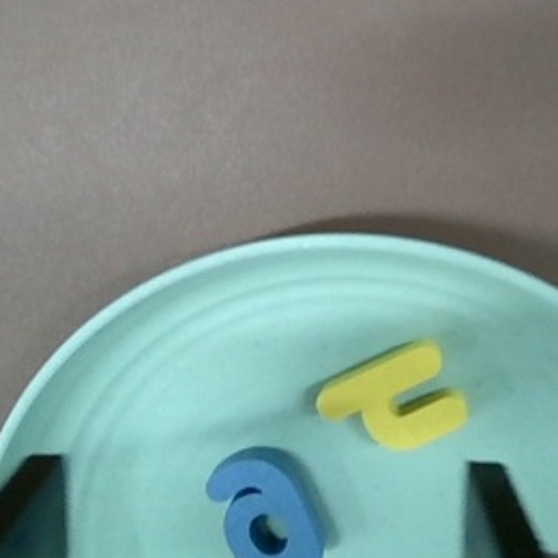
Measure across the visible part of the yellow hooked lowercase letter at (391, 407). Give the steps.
Physical span ≈ 2.4 cm
Endpoints: (370, 361), (411, 449)
Apparent span = √((411 − 370)² + (449 − 361)²) = 97 px
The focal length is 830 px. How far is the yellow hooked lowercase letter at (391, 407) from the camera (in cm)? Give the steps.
Depth = focal length × physical span / apparent span = 830 × 2.4 / 97 = 20.5 cm
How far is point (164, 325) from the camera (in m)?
0.212
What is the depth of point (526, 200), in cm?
21.1
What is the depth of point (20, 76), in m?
0.223
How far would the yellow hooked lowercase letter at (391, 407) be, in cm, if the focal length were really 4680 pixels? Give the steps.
Depth = focal length × physical span / apparent span = 4680 × 2.4 / 97 = 115.8 cm
